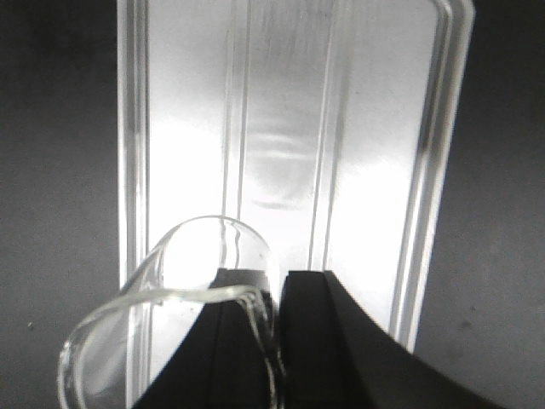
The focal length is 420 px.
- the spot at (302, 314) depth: 9.3 centimetres
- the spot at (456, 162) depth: 20.3 centimetres
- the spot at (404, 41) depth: 19.0 centimetres
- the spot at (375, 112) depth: 19.7 centimetres
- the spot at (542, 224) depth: 21.1 centimetres
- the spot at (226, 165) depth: 20.2 centimetres
